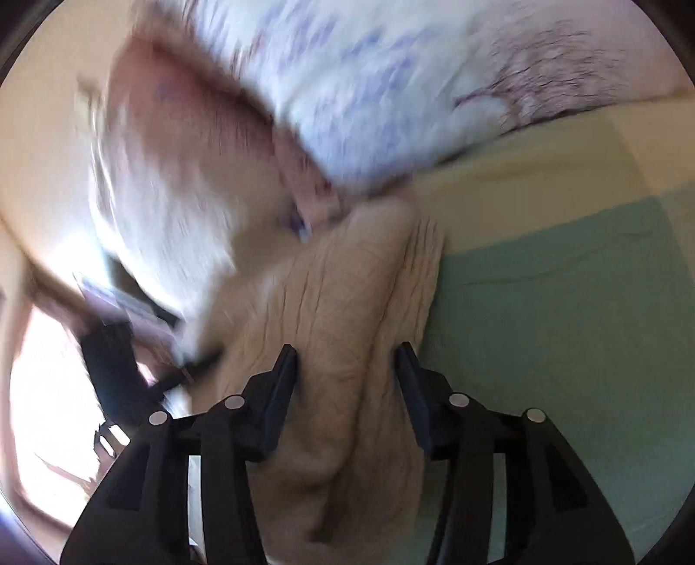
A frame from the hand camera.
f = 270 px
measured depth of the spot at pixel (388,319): 5in.
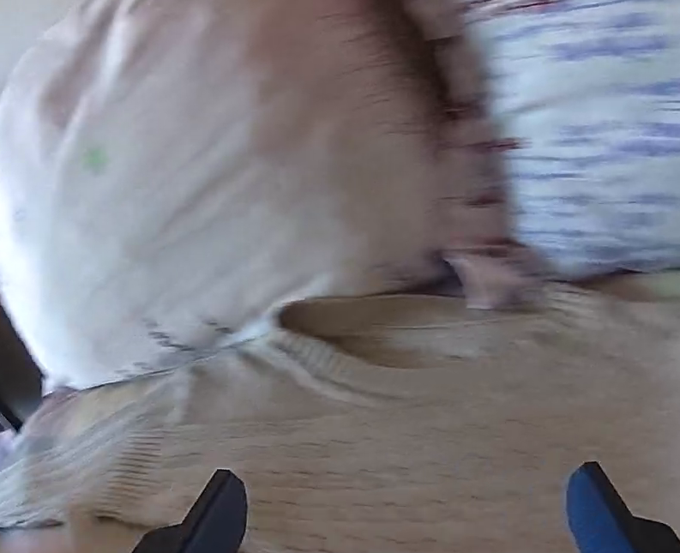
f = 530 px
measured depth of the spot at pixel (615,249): 10in.
